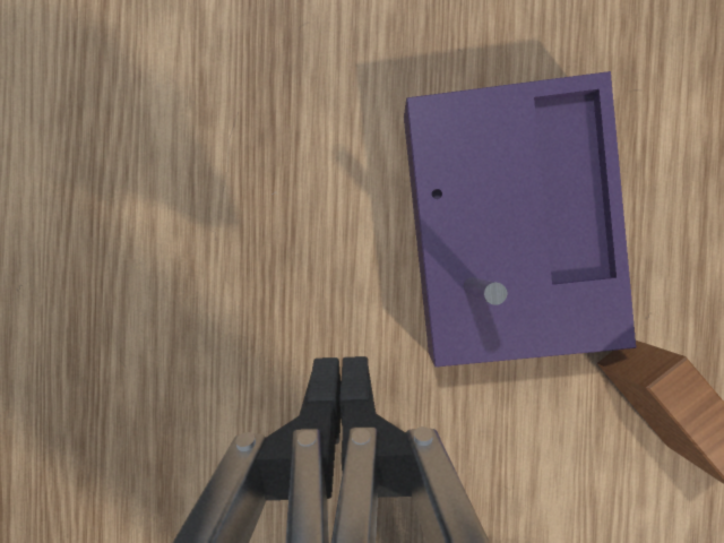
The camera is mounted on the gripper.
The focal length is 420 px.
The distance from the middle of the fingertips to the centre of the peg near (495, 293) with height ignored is 57 mm.
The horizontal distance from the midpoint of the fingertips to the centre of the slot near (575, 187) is 115 mm.
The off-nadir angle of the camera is 3 deg.
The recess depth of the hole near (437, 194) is 4 mm.
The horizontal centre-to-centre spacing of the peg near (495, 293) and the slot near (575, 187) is 58 mm.
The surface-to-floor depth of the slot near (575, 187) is 5 mm.
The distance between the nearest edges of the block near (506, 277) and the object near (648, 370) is 7 mm.
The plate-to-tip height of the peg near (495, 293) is 37 mm.
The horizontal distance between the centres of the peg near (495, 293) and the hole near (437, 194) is 41 mm.
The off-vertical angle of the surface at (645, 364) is 0 deg.
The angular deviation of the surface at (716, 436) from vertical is 90 deg.
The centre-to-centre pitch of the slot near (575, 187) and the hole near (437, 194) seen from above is 57 mm.
